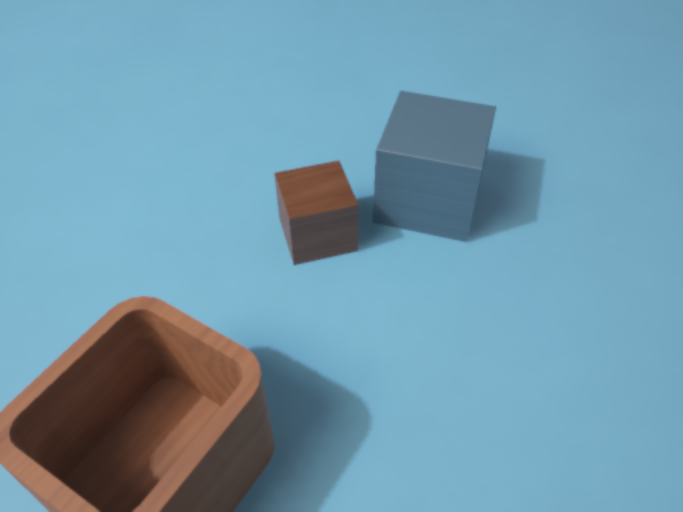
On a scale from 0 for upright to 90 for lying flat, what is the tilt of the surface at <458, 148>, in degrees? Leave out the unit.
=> 90
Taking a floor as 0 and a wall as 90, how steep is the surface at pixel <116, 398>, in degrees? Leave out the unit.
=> 90
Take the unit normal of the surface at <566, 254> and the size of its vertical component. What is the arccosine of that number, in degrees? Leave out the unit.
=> 0
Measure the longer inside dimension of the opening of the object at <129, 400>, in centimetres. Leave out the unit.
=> 6.3
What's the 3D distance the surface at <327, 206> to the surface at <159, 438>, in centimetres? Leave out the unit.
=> 13.0
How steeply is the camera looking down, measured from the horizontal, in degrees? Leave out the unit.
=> 49
